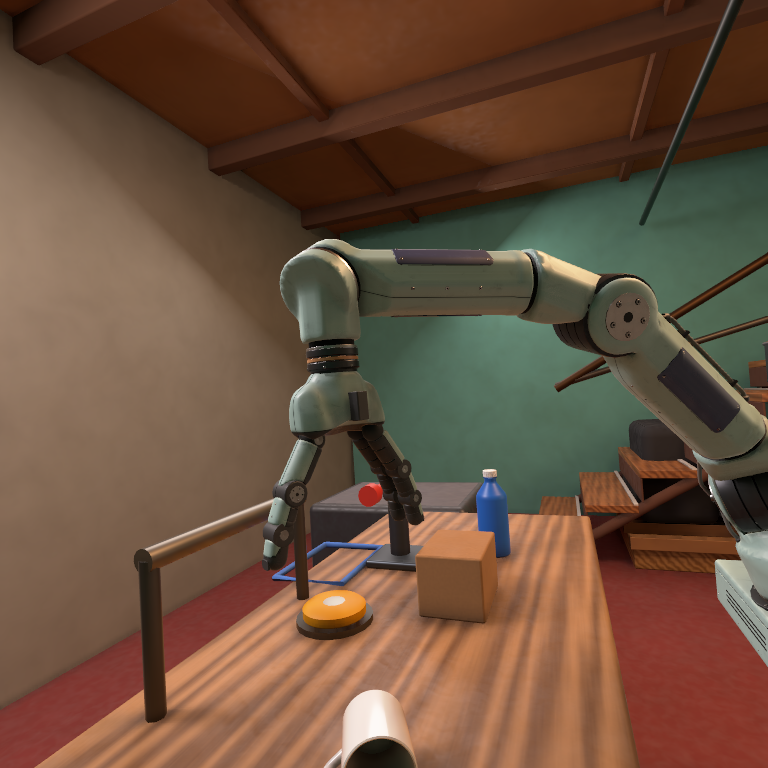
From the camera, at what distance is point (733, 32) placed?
2.605 metres

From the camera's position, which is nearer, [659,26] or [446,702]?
[446,702]

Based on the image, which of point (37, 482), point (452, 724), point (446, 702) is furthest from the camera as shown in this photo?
point (37, 482)

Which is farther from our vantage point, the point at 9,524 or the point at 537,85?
the point at 537,85

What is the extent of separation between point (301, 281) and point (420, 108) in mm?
2841

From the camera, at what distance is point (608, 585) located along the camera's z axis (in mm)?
2821

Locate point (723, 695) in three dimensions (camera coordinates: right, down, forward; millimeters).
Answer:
(1292, 1186, 1781)

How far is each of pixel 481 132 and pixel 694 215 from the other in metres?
2.135

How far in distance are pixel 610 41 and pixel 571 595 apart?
9.272 feet

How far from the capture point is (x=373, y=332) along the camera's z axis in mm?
5175

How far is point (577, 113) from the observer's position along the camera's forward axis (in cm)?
328.4

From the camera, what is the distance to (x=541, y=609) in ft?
2.983

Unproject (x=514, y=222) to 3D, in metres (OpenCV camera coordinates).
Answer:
(1.294, -1.602, 4.642)

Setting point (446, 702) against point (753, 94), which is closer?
point (446, 702)

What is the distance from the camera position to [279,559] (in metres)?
0.467

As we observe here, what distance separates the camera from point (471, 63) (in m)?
2.720

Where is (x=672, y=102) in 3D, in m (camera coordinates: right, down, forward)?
(1.988, -1.940, 3.225)

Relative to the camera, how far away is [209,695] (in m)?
0.702

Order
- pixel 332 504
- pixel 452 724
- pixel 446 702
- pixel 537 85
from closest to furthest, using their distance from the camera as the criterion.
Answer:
pixel 452 724 → pixel 446 702 → pixel 332 504 → pixel 537 85

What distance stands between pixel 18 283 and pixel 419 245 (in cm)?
364.9

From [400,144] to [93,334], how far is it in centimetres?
251.0

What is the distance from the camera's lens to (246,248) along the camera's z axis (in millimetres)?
3783

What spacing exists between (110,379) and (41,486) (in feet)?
2.087
